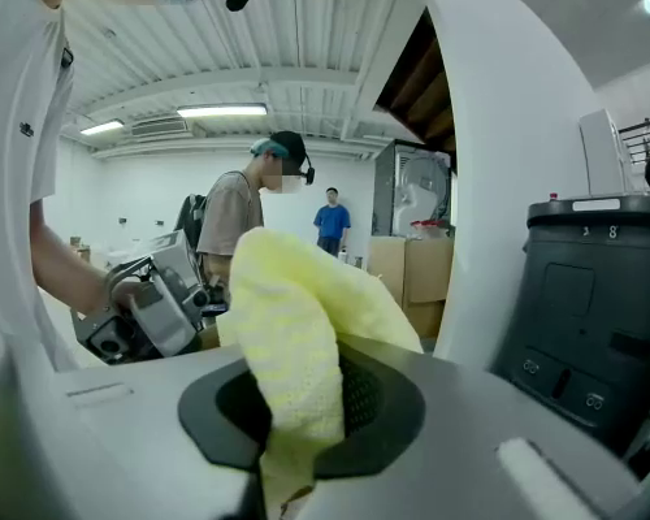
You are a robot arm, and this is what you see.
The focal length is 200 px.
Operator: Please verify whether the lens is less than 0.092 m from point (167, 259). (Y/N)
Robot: N
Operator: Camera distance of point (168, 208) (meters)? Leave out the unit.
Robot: 2.93
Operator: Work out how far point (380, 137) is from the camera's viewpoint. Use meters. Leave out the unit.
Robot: 2.60
